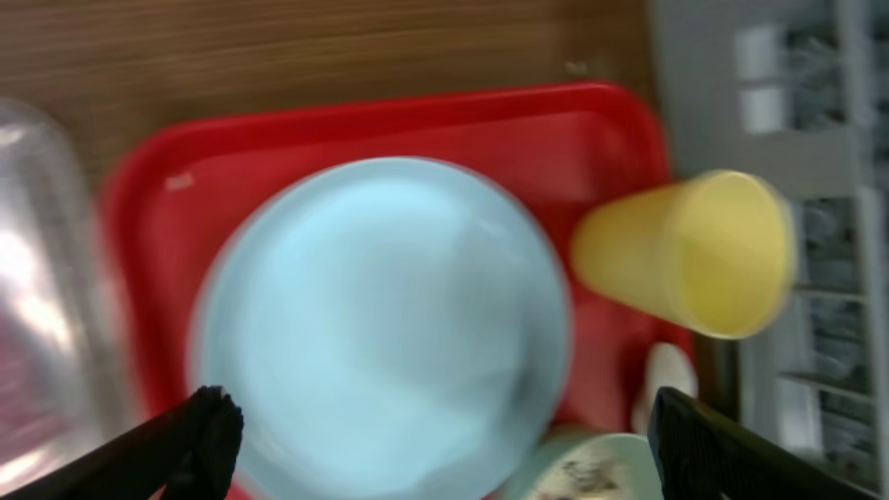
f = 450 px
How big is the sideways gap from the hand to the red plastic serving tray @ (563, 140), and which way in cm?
right 7.1 centimetres

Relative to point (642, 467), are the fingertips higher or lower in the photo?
higher

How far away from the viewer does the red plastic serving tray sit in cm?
26.8 centimetres

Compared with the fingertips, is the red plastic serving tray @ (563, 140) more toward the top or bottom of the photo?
top

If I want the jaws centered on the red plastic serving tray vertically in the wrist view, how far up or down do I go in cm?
up 1.3 centimetres

